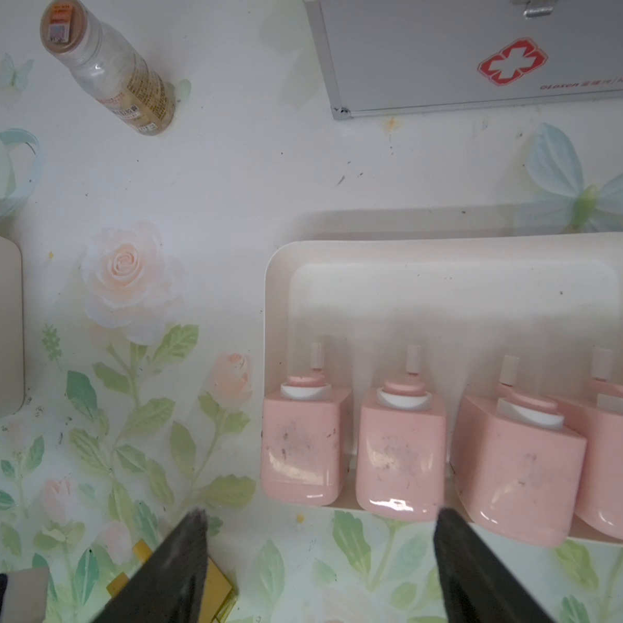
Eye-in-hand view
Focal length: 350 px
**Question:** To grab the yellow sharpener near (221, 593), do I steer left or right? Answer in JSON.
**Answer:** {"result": "left"}

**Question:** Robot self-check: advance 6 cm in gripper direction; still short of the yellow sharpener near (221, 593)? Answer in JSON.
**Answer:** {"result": true}

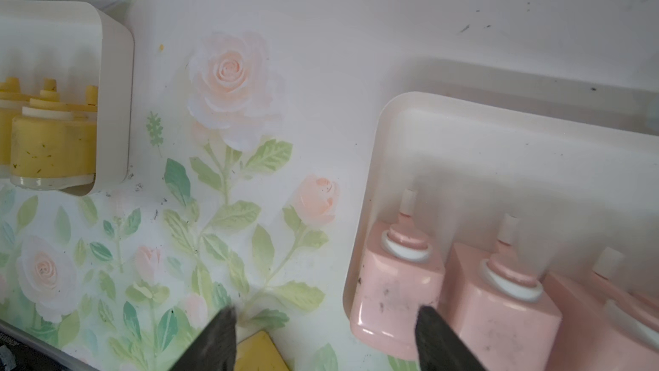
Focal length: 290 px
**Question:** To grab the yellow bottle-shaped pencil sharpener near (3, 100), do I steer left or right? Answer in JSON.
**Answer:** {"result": "left"}

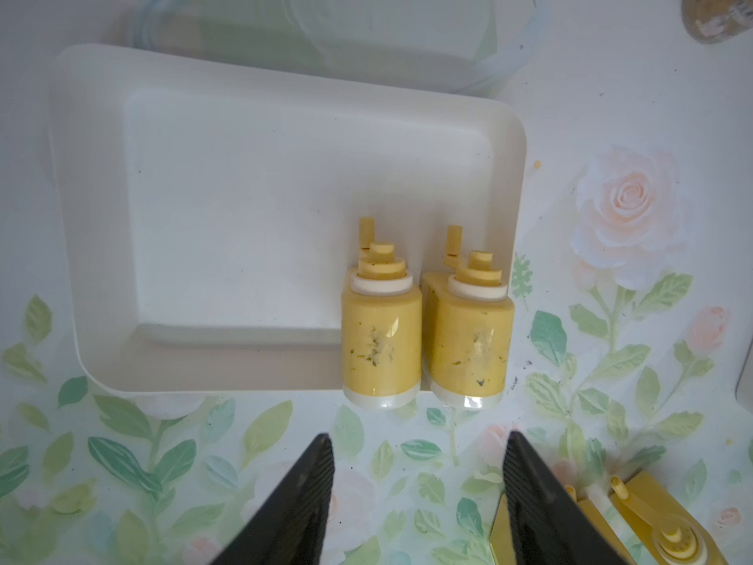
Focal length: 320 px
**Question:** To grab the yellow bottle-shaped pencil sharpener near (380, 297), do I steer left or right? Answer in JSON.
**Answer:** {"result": "left"}

